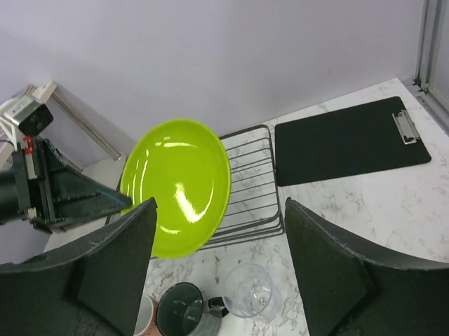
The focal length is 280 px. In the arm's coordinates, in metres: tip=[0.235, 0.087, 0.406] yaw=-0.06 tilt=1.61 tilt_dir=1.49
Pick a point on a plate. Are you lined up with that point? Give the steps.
Plate: at (179, 185)
Spot straight below the gripper: below the image
Error right in the image ~ -0.090 m
Error up in the image ~ 0.111 m
Image right, in the arm's axes = (cos(yaw), sin(yaw)) = (cos(-0.06), sin(-0.06)) = (0.998, -0.060)
Image up, in the arm's axes = (-sin(yaw), cos(yaw)) = (0.060, 0.998)
Move = error right * image right + error up * image up = -0.090 * (0.998, -0.060) + 0.111 * (0.060, 0.998) = (-0.083, 0.116) m
Target = tip + move = (0.235, 0.087) + (-0.083, 0.116) = (0.152, 0.203) m
Distance to move = sqrt((-0.083)**2 + 0.116**2) = 0.143 m
Lined up (within 0.02 m)? 0.143 >= 0.02, so no
